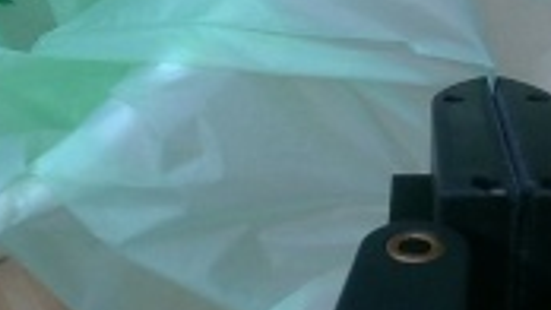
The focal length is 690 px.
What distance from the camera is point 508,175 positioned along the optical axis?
3.12 inches

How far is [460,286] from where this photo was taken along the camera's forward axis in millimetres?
65

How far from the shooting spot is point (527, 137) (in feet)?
0.283

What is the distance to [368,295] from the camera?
0.066 m

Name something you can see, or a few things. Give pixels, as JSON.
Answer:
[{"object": "bag", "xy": [223, 45]}]
